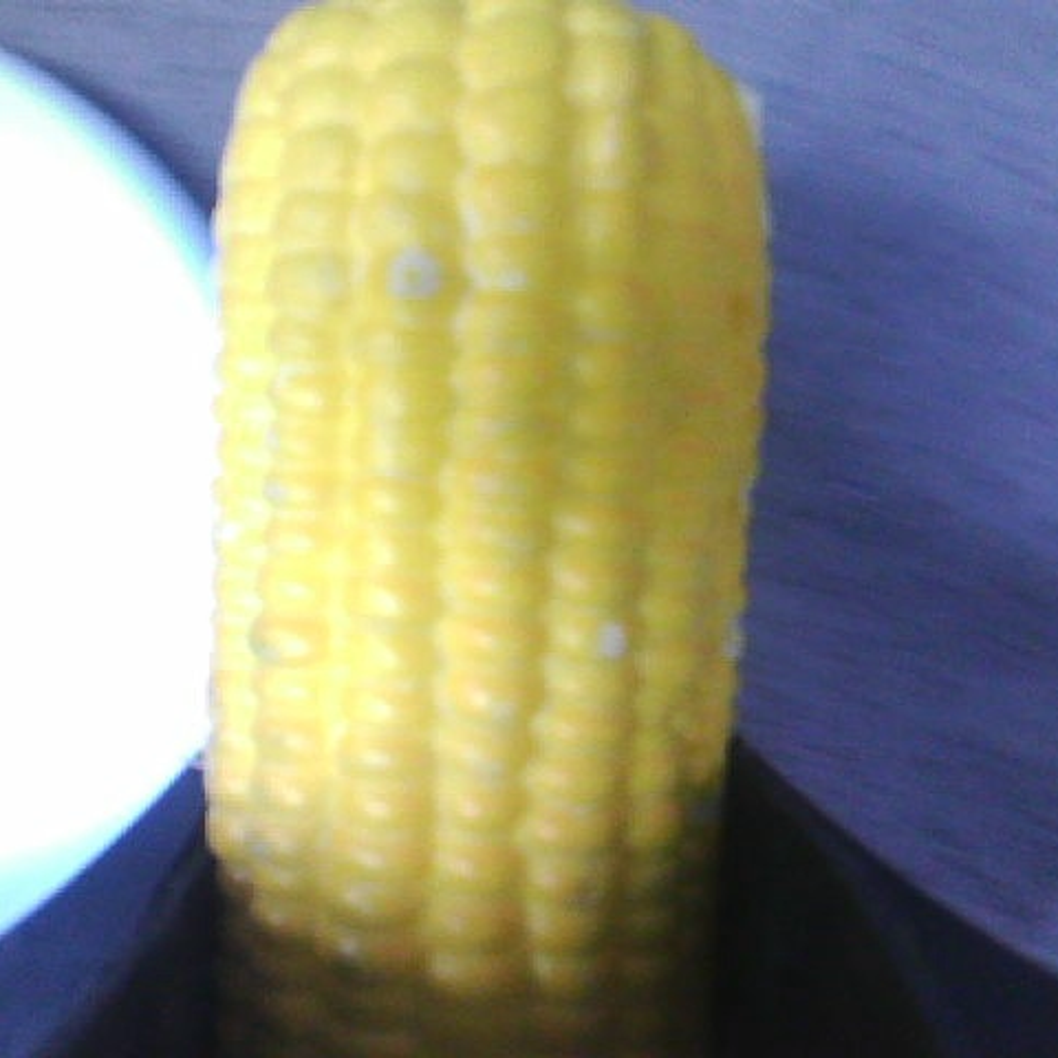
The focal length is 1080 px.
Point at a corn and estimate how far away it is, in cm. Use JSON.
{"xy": [492, 210], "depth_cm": 7.6}
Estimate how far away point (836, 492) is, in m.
0.214
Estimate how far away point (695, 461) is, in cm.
8.0
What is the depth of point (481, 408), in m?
0.076
